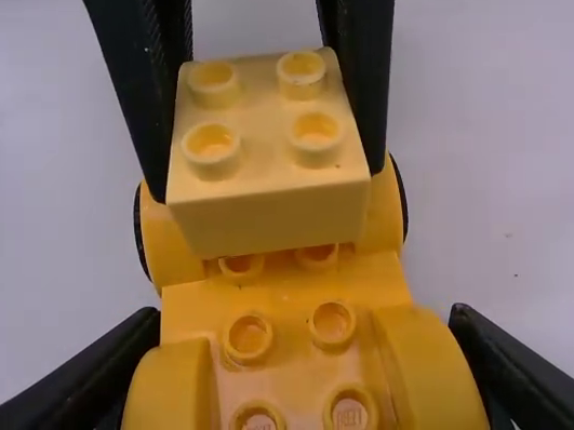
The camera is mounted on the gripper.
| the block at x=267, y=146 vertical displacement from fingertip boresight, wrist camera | Up: 5 centimeters |
